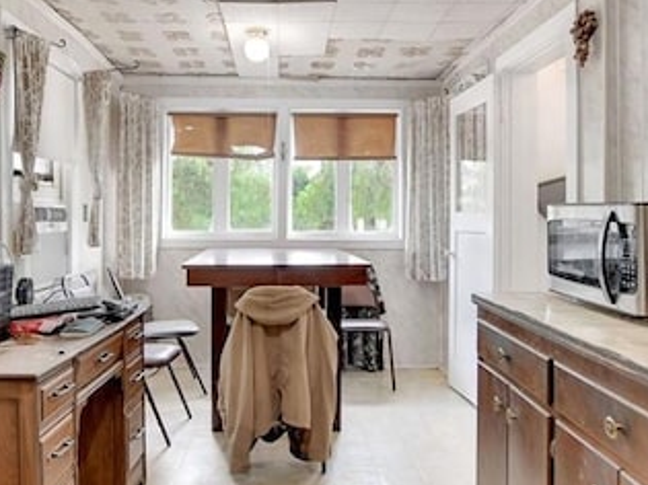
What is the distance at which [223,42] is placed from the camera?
4.36 metres

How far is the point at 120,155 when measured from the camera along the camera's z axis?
5.19 meters

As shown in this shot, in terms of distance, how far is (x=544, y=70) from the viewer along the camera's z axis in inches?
169

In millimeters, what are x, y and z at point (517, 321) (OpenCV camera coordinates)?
(595, 244, 2085)

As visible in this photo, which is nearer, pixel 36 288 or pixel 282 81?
pixel 36 288

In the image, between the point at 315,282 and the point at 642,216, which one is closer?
the point at 642,216

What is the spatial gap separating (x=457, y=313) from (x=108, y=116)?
2.98 meters

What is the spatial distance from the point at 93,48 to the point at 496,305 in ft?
11.4

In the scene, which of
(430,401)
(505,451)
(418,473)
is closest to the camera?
(505,451)

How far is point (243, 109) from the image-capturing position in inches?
216

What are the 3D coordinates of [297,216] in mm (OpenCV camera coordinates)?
(-238, -223, 5657)

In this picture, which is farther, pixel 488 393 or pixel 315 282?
pixel 315 282

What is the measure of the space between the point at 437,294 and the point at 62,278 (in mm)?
3057

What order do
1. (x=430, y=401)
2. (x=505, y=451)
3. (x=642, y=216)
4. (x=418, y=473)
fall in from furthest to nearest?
1. (x=430, y=401)
2. (x=418, y=473)
3. (x=505, y=451)
4. (x=642, y=216)

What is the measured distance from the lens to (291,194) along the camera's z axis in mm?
5612

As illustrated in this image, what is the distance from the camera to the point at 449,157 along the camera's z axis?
528 cm

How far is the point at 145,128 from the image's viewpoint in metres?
5.23

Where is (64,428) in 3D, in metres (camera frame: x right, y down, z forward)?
(-0.83, 0.59, 2.07)

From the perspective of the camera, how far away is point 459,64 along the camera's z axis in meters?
4.89

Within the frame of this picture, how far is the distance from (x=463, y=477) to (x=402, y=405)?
1.24 m

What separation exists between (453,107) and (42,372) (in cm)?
383

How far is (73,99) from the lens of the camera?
13.9 ft

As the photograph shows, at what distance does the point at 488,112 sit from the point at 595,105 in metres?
1.33
